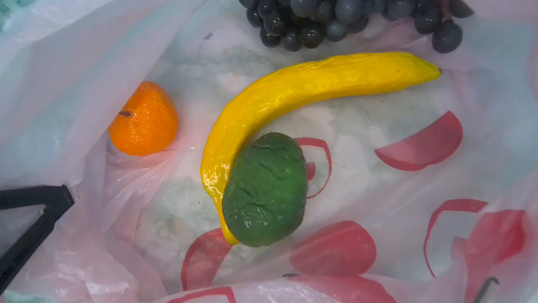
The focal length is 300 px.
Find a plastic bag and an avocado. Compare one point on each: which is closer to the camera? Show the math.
Plastic bag: at (475, 172), depth ≈ 21.2 cm
Avocado: at (268, 179), depth ≈ 18.4 cm
Depths: 18.4 < 21.2
Closer: avocado
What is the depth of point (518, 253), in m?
0.14
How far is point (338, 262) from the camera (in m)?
0.21
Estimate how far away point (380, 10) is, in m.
0.22
